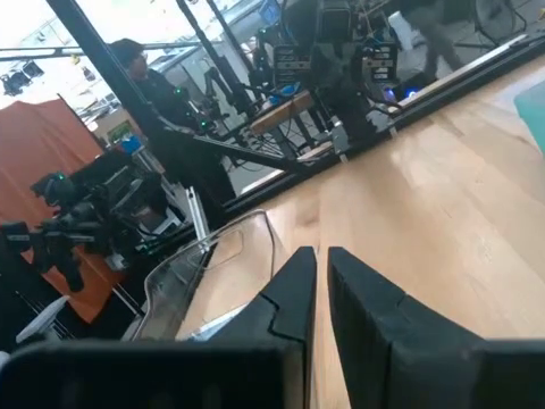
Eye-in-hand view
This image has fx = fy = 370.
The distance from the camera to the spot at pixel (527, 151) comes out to 40.0 cm.
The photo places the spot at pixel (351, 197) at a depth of 56.9 cm.
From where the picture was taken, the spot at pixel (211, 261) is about 67.8 cm away.
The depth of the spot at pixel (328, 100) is 70.0 cm.
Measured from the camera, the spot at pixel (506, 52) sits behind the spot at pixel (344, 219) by 13.7 cm.
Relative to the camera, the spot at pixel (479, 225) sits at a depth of 34.6 cm.
